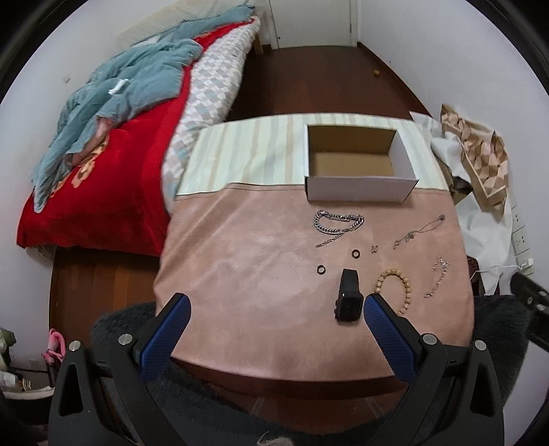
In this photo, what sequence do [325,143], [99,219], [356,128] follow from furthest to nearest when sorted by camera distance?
[99,219]
[325,143]
[356,128]

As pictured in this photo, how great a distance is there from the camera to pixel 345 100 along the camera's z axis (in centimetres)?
111.1

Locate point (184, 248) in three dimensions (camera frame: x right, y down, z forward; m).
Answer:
(-0.165, 0.028, 0.353)

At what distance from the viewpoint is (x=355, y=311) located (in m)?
0.240

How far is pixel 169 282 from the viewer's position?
33.6cm

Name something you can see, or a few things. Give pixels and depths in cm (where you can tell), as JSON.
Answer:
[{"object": "wooden bead bracelet", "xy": [395, 288]}, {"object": "thick silver chain", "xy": [338, 223]}, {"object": "silver bracelet", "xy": [436, 278]}, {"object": "open white cardboard box", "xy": [360, 187], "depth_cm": 30.5}, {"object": "pink cloth", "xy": [257, 291], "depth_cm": 31.3}, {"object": "thin necklace", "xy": [411, 234]}]

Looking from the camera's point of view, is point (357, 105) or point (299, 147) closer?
point (299, 147)

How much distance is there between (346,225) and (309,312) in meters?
0.150

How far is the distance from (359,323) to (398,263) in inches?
4.49

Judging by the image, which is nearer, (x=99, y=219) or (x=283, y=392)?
(x=283, y=392)

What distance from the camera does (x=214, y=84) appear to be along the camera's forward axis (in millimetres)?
561

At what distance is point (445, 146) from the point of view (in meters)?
0.602

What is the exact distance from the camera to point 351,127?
0.329 metres

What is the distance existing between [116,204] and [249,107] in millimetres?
1089

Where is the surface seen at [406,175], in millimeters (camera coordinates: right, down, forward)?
(221, -97, 298)

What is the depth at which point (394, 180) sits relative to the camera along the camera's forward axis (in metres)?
0.279

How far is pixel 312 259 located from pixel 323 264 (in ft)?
0.059

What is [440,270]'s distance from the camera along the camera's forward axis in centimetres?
27.5
